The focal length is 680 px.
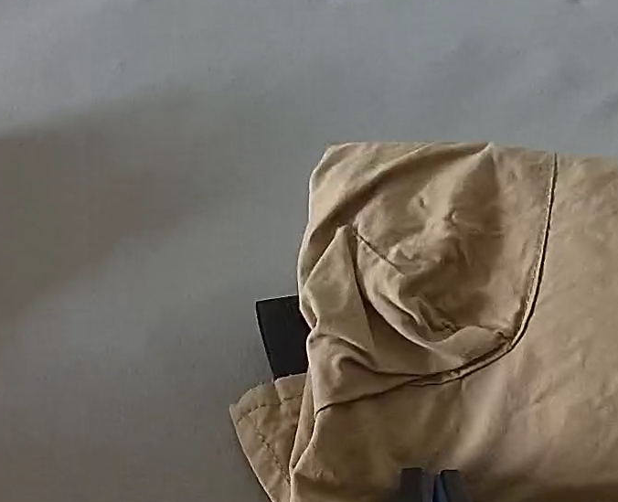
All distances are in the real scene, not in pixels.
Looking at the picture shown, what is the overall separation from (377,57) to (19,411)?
0.276 metres

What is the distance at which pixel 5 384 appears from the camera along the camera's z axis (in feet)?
0.735

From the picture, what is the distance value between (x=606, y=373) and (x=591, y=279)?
2.6cm

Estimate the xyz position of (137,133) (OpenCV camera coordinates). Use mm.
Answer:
(-89, -61, 342)

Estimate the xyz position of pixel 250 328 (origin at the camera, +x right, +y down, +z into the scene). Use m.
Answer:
(-0.021, 0.027, 0.235)

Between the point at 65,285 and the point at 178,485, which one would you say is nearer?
the point at 178,485

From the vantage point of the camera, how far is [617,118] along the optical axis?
32.7 centimetres

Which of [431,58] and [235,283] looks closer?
[235,283]

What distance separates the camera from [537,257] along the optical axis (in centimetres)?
16.8

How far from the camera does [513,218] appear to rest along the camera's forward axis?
176 mm

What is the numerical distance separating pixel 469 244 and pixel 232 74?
0.247 meters

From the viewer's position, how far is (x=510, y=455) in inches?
5.61

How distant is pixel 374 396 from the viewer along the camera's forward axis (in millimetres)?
155

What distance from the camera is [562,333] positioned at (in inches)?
6.09

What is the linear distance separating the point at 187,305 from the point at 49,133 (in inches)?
6.64

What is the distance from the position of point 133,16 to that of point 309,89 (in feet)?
0.629

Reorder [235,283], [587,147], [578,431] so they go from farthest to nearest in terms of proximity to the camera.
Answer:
[587,147] → [235,283] → [578,431]

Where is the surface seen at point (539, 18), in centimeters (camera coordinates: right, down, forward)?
(14.9, -16.1, 42.3)

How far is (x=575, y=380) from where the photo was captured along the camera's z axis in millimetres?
148

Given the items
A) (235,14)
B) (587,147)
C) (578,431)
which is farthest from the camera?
(235,14)

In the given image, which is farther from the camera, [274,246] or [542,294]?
[274,246]

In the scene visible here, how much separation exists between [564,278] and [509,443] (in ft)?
0.149

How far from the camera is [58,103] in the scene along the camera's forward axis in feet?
1.245
